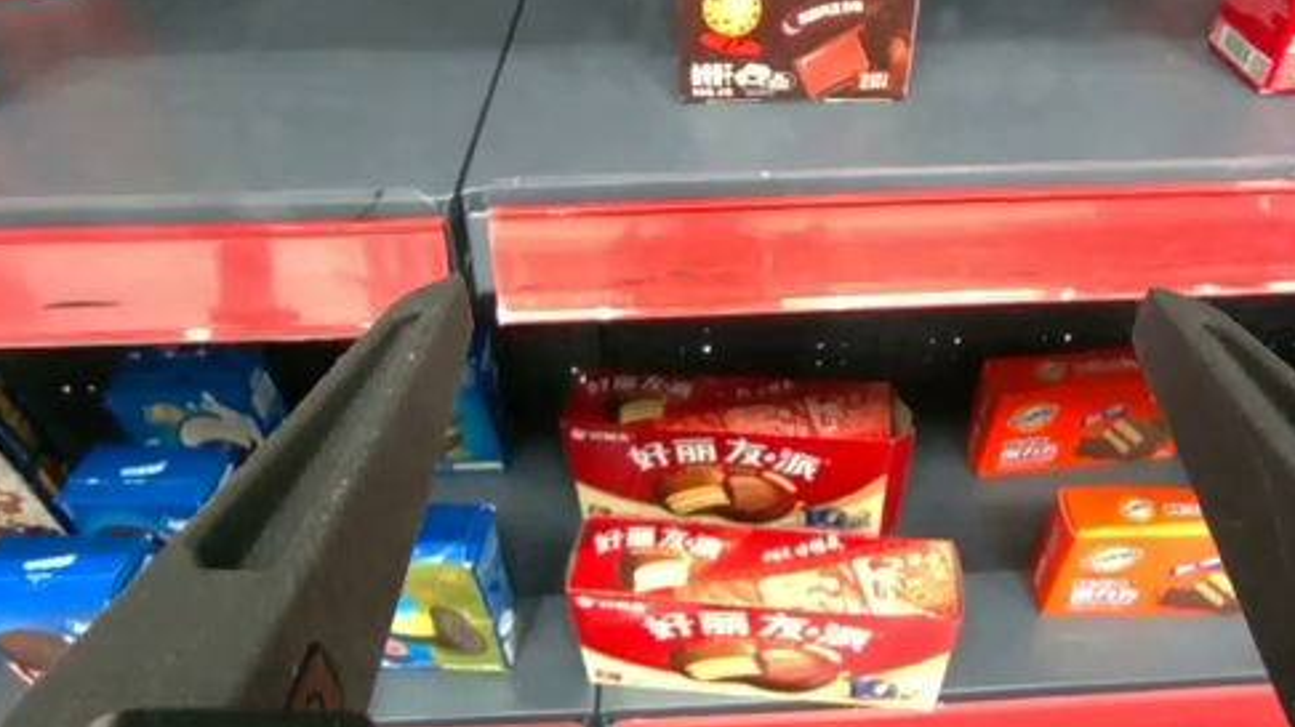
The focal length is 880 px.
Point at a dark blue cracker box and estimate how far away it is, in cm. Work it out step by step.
Pixel: (139, 491)
Edge pixels: (143, 533), (148, 445)
Size in the image = √((148 - 143)² + (533 - 445)²) = 88 px
Physical size ≈ 6.2 cm
Depth = focal length · physical size / size in the image = 880 · 6.2 / 88 = 62.0 cm
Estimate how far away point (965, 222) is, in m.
0.31
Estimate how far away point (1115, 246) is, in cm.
31.6
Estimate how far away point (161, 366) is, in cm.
65.0
